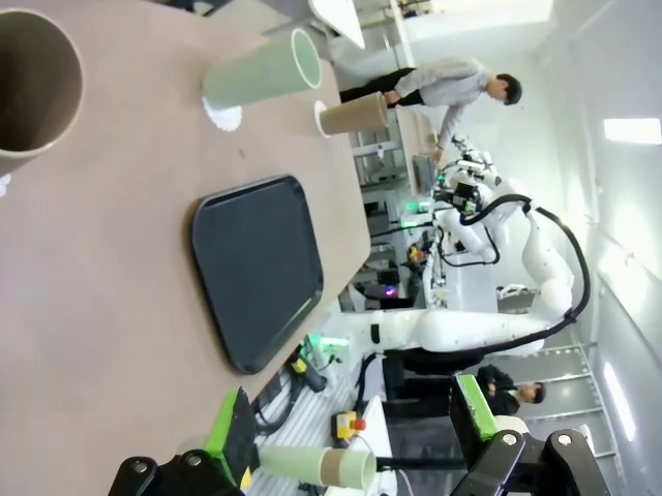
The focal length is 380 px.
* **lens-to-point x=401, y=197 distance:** 2.6 m
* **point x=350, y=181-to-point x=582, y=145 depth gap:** 2.4 m
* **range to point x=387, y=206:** 2.6 m
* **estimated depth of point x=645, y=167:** 2.3 m
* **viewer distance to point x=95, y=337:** 0.3 m
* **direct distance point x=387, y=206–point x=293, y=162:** 1.9 m
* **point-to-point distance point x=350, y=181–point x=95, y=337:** 0.8 m
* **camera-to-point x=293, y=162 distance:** 0.7 m
